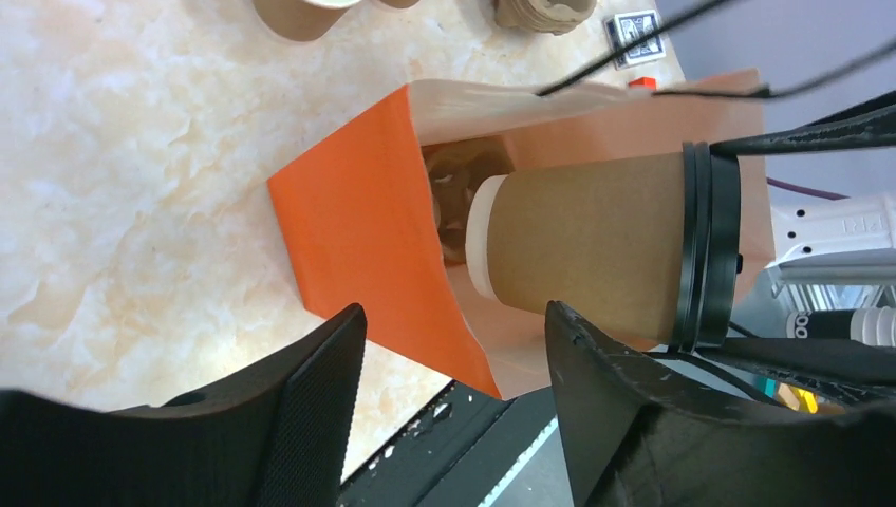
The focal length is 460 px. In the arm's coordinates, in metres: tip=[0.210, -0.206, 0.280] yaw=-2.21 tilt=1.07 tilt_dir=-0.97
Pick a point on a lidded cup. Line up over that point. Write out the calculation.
Lidded cup: at (592, 248)
Spot straight below the gripper: (435, 312)
Gap right in the picture ≈ 0.056 m
Gap up in the picture ≈ 0.024 m
Picture right, in the arm's axes = (cos(yaw), sin(yaw)) = (cos(-2.21), sin(-2.21)) = (-0.597, -0.803)
Picture up, in the arm's axes = (-sin(yaw), cos(yaw)) = (0.803, -0.597)
Move = gap right · picture right + gap up · picture up = 0.056 · (-0.597, -0.803) + 0.024 · (0.803, -0.597) = (-0.014, -0.059) m
Target = tip + move = (0.210, -0.206) + (-0.014, -0.059) = (0.196, -0.265) m
Distance to move = √((-0.014)² + (-0.059)²) = 0.061 m
Lined up before moving (within 0.02 m)? 0.061 ≥ 0.02, so no
